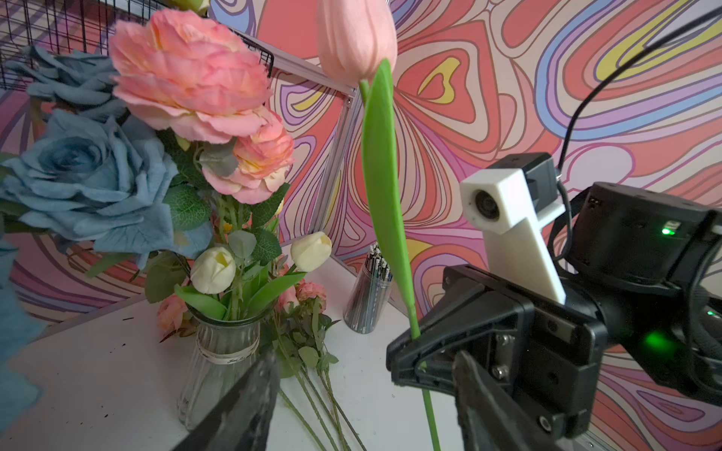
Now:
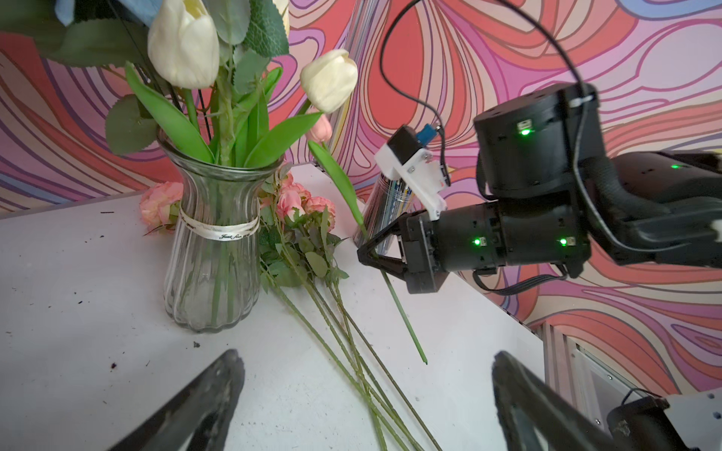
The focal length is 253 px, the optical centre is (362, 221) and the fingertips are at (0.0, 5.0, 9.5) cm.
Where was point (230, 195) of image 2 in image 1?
[237, 332]
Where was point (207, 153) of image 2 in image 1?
[221, 308]
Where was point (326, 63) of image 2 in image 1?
[309, 245]
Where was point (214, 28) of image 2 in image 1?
[234, 264]
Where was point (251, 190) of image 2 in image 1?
[253, 325]
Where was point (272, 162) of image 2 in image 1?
[269, 304]
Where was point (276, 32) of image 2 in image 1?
[273, 247]
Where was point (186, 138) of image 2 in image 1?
[207, 306]
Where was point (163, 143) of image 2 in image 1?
[190, 308]
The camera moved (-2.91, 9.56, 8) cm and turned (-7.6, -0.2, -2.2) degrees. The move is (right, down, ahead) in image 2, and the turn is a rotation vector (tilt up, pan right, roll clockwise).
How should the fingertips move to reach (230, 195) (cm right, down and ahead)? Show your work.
Match in image 1: (237, 332)
Lens distortion: small, but non-square pixels can throw off triangulation
Depth: about 22.3 cm
Right of the camera: about -11.7 cm
Down from the camera: about -2.1 cm
From the fingertips = (right, down, depth) - fingertips = (-11.7, -2.1, 22.3) - (0.0, 5.0, 9.5) = (-11.7, -7.1, 12.8) cm
Between the fingers? no
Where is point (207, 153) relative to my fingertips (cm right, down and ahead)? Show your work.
Match in image 1: (221, 308)
Lens distortion: small, but non-square pixels can throw off triangulation
Depth: about 19.5 cm
Right of the camera: about -12.0 cm
Down from the camera: about -5.0 cm
From the fingertips = (right, down, depth) - fingertips = (-12.0, -5.0, 19.5) - (0.0, 5.0, 9.5) = (-12.0, -10.0, 10.0) cm
Between the fingers? no
